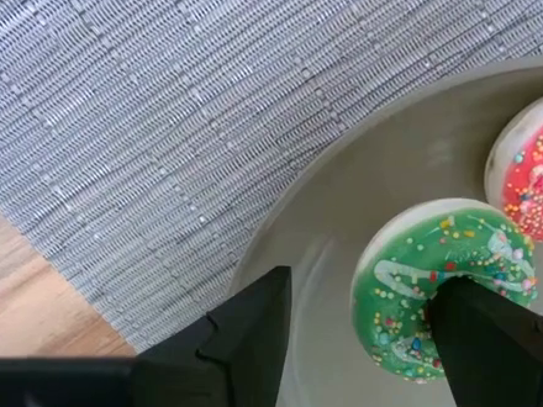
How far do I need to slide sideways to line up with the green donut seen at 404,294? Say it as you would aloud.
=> Right one centimetre
